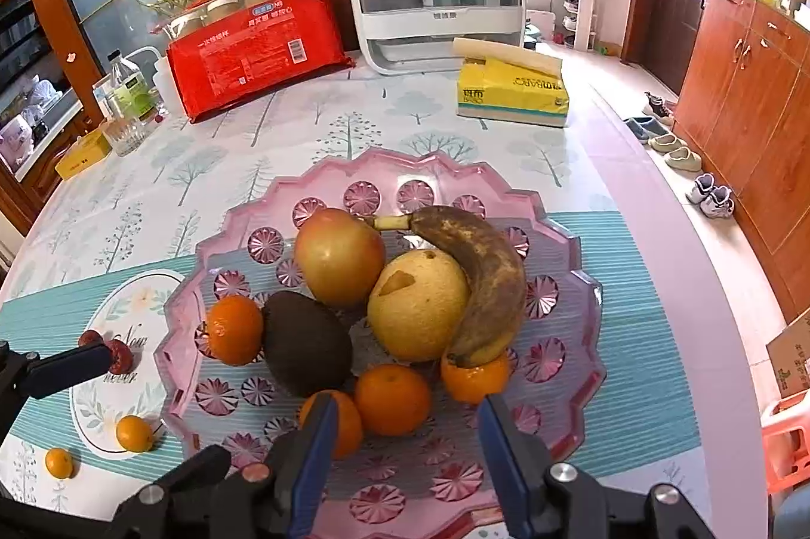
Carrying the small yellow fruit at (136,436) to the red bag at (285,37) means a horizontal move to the right in the frame.
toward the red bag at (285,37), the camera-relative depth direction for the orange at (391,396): farther
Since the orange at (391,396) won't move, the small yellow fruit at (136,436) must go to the right in the image to meet it.
